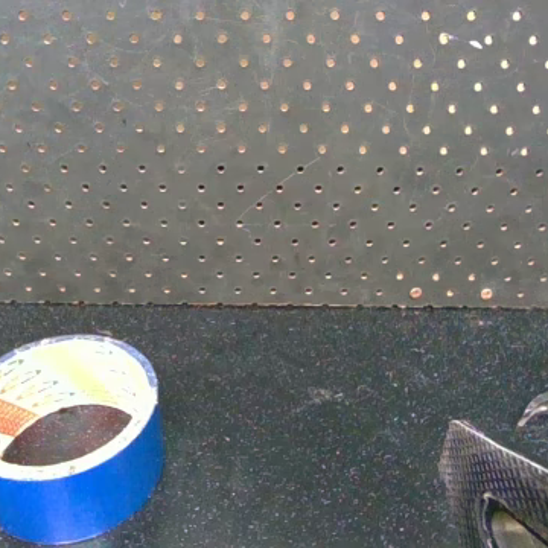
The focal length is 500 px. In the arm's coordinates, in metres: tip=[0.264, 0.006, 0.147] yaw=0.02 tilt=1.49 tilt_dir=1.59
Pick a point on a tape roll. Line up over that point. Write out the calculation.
Tape roll: pixel (66, 434)
Going straight down, the gripper lands: below the image
Gap right in the image ≈ -0.083 m
Gap up in the image ≈ 0.115 m
Image right, in the arm's axes = (cos(yaw), sin(yaw)) = (cos(0.02), sin(0.02)) = (1.000, 0.020)
Image up, in the arm's axes = (-sin(yaw), cos(yaw)) = (-0.020, 1.000)
Move = gap right × image right + gap up × image up = -0.083 × (1.000, 0.020) + 0.115 × (-0.020, 1.000) = (-0.085, 0.113) m
New position = tip + move = (0.264, 0.006) + (-0.085, 0.113) = (0.179, 0.119) m
Length of the move = √((-0.085)² + 0.113²) = 0.141 m
Lined up to begin with (within 0.02 m)? 0.141 ≥ 0.02, so no
